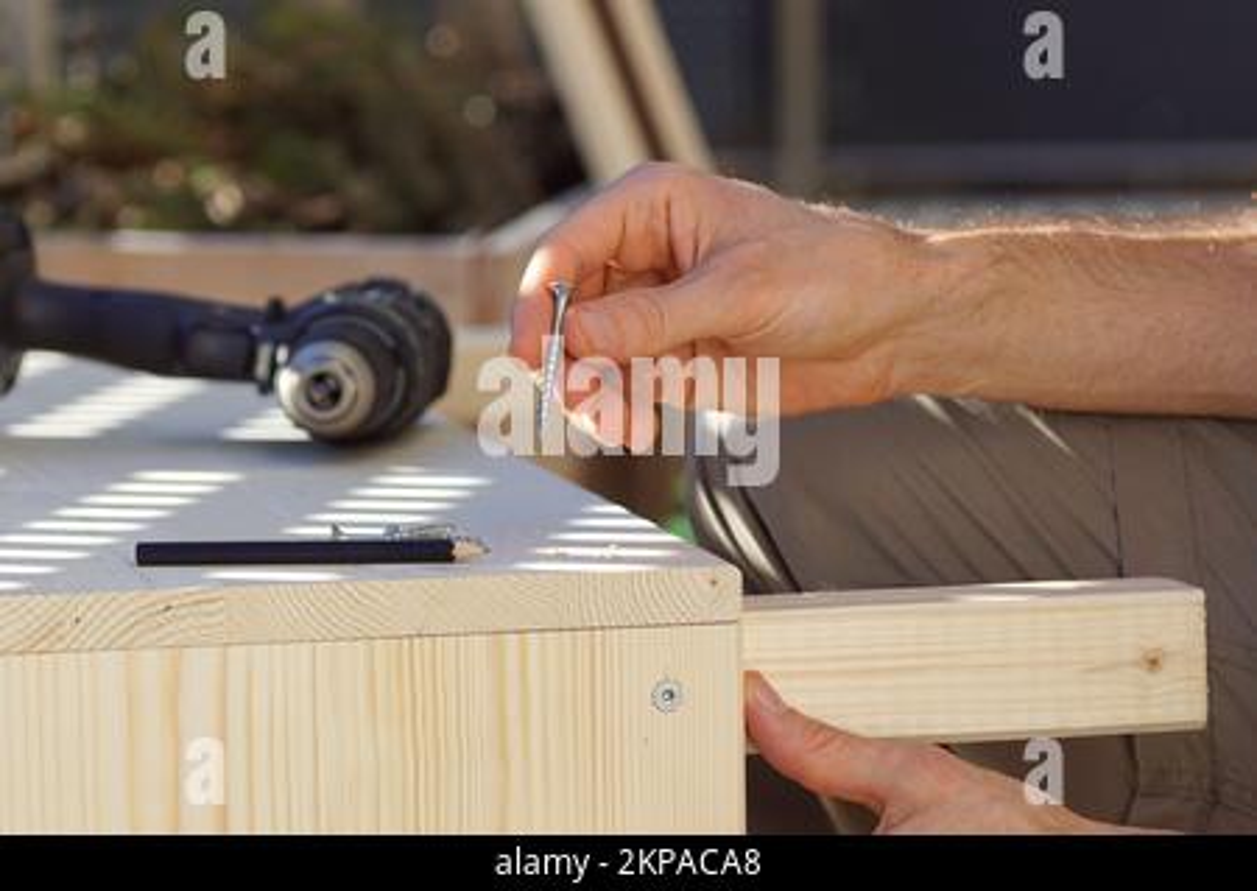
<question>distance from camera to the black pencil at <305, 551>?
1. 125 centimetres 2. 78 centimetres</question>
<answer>1. 125 centimetres</answer>
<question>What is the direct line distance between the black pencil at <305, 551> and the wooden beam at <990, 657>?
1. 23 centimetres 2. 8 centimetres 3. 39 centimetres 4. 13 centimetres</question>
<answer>1. 23 centimetres</answer>
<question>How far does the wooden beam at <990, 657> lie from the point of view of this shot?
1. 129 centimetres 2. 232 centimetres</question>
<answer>1. 129 centimetres</answer>
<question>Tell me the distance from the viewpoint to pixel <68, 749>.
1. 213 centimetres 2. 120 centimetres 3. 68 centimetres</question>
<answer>2. 120 centimetres</answer>
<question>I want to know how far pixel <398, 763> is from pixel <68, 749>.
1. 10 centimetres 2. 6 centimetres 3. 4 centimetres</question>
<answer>1. 10 centimetres</answer>
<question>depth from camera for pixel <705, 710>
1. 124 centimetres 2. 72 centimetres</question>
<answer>1. 124 centimetres</answer>
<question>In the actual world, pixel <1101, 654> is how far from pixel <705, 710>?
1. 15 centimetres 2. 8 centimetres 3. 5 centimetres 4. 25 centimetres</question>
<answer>1. 15 centimetres</answer>
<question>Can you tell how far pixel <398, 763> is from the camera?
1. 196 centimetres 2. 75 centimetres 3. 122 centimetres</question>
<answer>3. 122 centimetres</answer>
